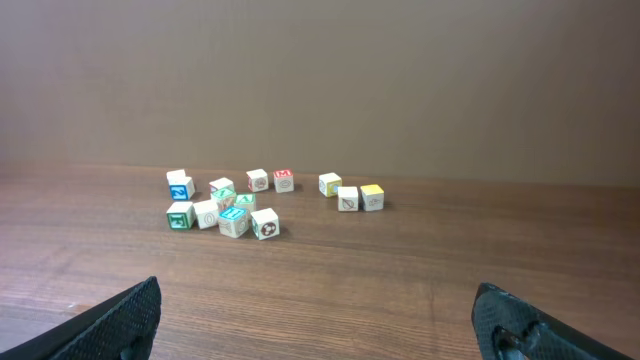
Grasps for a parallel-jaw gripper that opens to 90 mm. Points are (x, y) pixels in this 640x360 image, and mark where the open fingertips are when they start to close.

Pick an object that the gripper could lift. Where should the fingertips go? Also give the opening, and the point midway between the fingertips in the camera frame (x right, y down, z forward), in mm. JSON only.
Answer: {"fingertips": [[252, 236], [281, 225]], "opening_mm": 46, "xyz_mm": [-69, 72, 452]}

